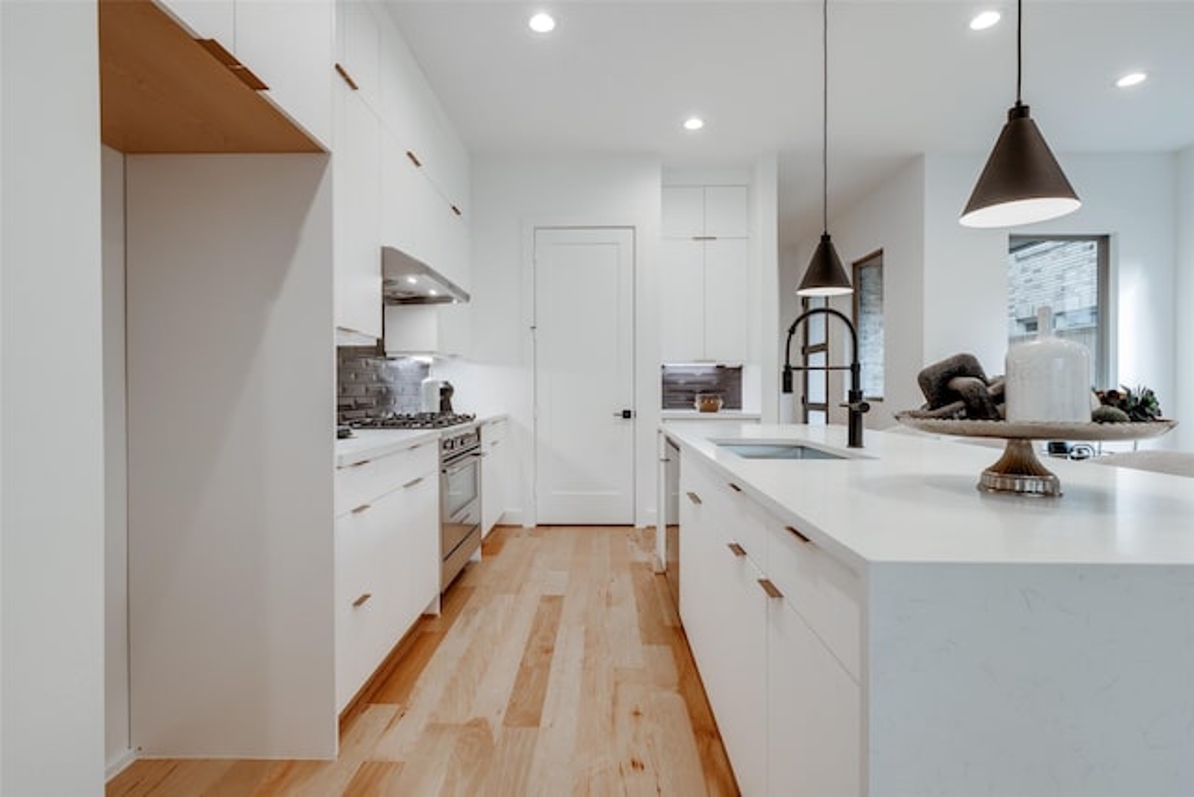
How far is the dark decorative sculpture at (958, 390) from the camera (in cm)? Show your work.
Endpoints: (918, 386), (1004, 386)
Real size ≈ 17.9 cm
Size in the image = 1004 - 918 = 86 px
Focal length ≈ 570 px
Distance from the camera = focal length × real size / size in the image = 570 × 17.9 / 86 = 118.6 cm
